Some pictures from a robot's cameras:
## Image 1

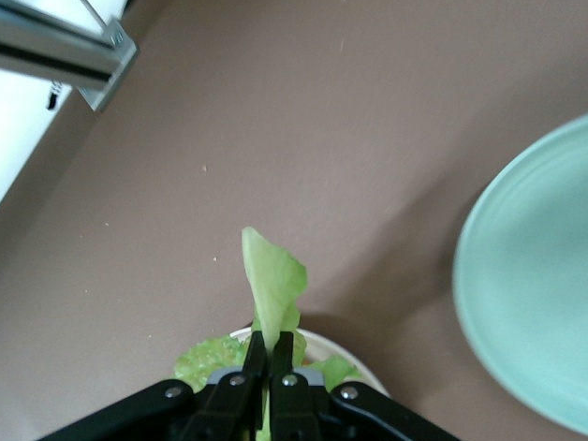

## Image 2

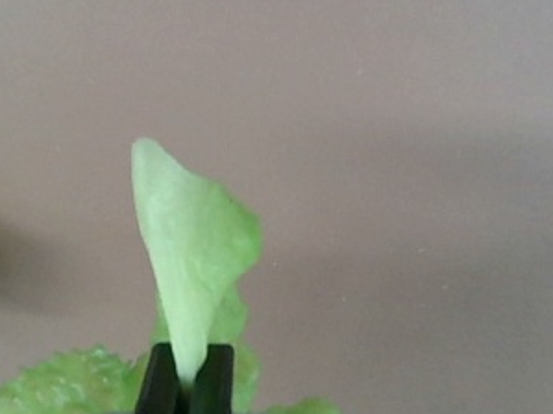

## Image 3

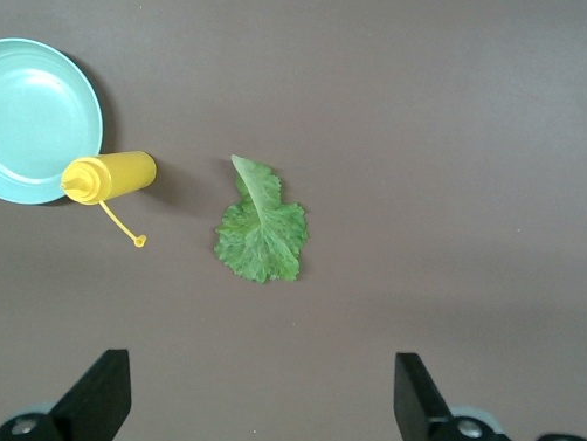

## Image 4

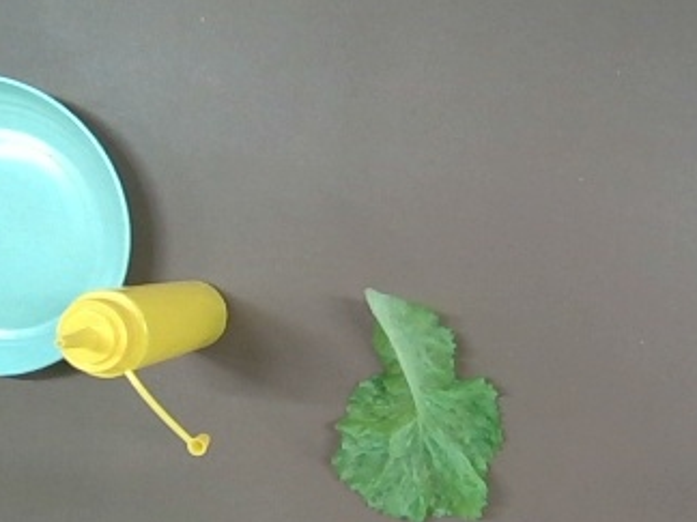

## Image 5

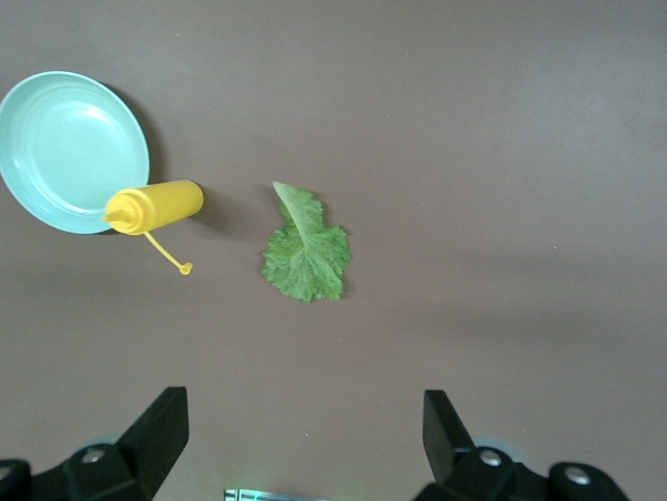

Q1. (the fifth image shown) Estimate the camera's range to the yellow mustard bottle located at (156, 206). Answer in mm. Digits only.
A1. 413

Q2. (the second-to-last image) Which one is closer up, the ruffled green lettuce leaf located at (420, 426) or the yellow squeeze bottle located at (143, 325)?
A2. yellow squeeze bottle

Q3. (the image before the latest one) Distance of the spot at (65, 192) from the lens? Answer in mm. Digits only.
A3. 607

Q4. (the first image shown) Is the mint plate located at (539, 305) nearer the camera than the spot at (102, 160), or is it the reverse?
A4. mint plate located at (539, 305)

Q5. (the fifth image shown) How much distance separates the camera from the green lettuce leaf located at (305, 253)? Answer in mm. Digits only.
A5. 523

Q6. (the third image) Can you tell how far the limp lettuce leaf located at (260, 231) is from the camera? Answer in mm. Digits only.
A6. 565

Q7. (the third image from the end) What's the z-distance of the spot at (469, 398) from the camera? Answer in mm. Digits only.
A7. 623

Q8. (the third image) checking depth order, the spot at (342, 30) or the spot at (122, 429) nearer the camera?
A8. spot at (342, 30)

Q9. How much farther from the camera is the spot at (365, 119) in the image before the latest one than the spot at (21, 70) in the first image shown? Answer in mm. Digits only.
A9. 302

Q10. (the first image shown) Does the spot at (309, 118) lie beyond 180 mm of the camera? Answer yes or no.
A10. Yes

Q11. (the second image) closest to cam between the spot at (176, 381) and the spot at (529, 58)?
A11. spot at (176, 381)

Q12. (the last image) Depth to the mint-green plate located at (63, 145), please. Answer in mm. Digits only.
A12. 520

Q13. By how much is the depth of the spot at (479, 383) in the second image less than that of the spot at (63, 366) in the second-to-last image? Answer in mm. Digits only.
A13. 140

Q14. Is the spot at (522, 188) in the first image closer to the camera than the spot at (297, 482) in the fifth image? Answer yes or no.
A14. Yes

